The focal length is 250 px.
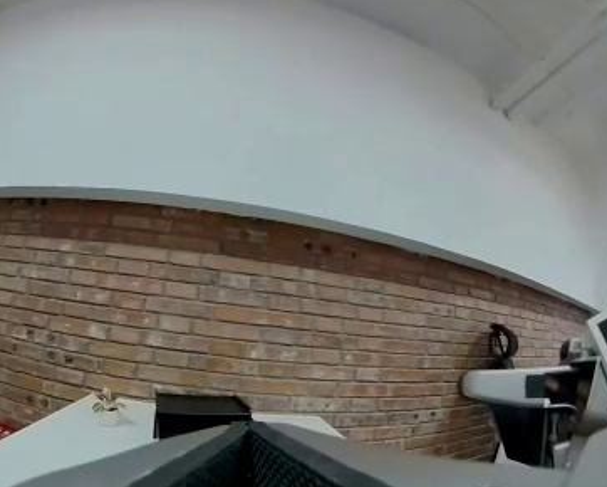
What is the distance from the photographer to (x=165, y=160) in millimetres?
760

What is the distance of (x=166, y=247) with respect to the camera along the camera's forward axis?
0.80 meters

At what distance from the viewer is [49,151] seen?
630mm

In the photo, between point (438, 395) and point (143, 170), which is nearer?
point (143, 170)

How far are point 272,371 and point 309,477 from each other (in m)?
0.82

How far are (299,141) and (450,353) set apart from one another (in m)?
1.12

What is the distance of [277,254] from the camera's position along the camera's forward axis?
3.055 ft

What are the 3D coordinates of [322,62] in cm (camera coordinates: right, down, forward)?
(12.8, -89.0, 117.9)

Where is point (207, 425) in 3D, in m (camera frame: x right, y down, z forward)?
(-0.213, 0.430, 0.468)

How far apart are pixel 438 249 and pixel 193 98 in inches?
44.93

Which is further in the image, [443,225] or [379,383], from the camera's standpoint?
[443,225]

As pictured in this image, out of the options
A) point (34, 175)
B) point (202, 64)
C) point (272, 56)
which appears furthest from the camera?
point (272, 56)

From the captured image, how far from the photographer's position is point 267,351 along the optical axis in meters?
0.80

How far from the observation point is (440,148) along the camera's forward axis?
1255mm

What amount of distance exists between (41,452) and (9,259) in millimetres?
831

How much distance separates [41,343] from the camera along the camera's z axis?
52.8cm

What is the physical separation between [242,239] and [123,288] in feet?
1.51

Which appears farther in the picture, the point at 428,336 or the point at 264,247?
the point at 428,336

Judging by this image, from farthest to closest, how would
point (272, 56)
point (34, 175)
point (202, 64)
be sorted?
point (272, 56) → point (202, 64) → point (34, 175)

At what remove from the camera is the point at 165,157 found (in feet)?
2.51

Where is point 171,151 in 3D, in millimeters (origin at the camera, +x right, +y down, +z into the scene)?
(-429, -328, 777)

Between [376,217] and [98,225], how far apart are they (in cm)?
102.8

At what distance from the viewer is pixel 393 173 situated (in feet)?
3.48
